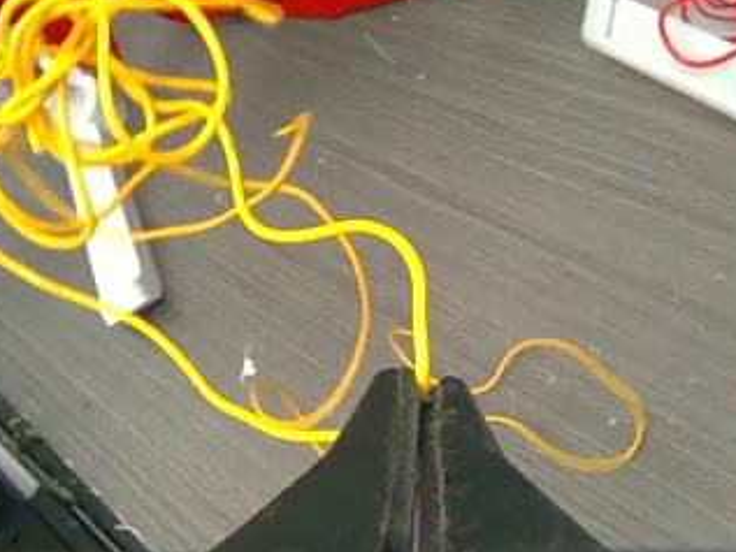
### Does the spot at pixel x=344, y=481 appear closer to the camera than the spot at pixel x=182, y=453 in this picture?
Yes

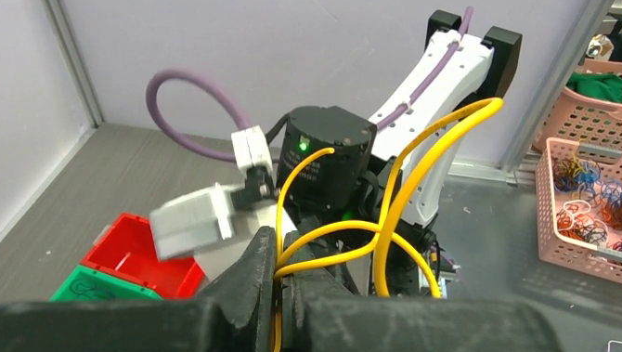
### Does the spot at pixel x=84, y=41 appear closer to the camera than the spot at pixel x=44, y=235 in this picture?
No

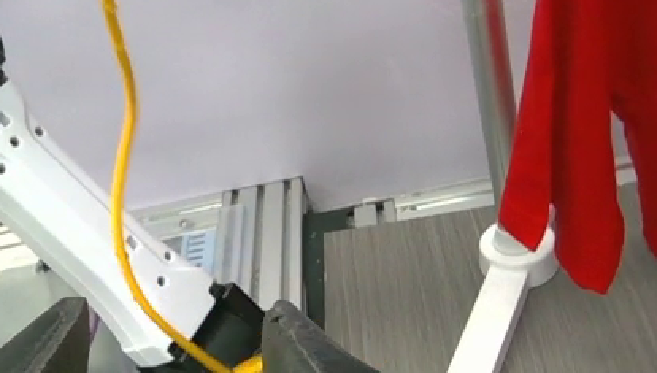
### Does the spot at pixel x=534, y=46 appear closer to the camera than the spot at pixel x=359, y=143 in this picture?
Yes

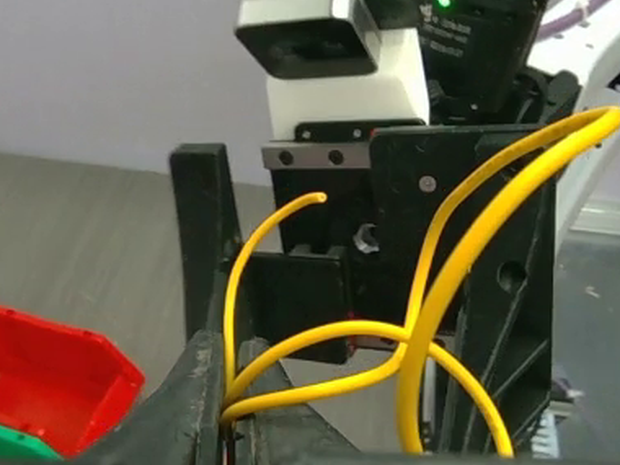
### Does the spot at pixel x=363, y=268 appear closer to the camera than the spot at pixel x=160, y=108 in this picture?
Yes

